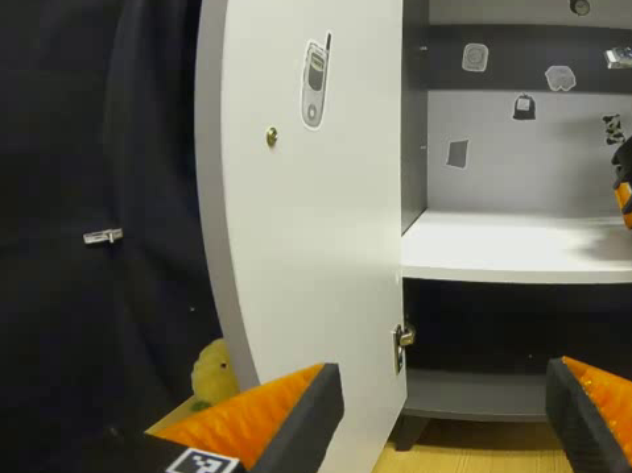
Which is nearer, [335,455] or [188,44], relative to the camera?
[335,455]

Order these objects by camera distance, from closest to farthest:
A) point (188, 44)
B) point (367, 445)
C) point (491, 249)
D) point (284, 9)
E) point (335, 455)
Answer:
point (284, 9) < point (335, 455) < point (367, 445) < point (491, 249) < point (188, 44)

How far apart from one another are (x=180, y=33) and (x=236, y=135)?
0.865m

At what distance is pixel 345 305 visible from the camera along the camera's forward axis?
0.943 ft

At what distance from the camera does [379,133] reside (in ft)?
1.048

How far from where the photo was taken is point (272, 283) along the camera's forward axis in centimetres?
20.0

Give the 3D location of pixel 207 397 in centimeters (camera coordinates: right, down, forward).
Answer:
(-18.4, 28.6, 60.8)

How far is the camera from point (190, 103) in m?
0.872

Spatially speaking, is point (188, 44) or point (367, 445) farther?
point (188, 44)

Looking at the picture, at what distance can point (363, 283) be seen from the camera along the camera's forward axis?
12.57 inches

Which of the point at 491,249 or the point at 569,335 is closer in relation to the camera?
the point at 491,249

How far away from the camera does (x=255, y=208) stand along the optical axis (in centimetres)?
18.2

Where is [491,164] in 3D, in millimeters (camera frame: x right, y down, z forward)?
(267, -124, 595)

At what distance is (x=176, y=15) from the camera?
0.822 metres

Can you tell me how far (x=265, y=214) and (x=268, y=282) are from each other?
0.036 meters

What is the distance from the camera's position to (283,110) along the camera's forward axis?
0.189 m

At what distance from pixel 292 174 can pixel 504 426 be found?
552 mm

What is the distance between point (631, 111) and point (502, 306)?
0.419m

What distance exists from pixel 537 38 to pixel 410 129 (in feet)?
0.929

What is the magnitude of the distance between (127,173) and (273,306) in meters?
0.881

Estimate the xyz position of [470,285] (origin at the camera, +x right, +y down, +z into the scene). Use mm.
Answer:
(246, 96, 653)

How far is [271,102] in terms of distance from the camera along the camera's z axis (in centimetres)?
17.9

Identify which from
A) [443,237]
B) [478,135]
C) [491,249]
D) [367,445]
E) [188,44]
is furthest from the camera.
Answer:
[188,44]
